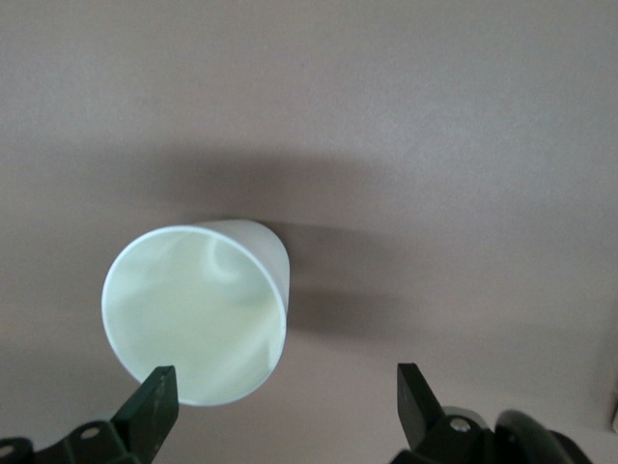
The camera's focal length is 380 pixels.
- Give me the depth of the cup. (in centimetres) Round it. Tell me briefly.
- Relative to the camera, the cup sits at a depth of 20cm.
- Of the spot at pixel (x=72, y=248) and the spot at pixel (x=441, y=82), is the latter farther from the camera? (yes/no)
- No.
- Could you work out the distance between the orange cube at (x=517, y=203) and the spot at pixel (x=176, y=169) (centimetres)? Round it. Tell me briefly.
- This photo doesn't show any orange cube.
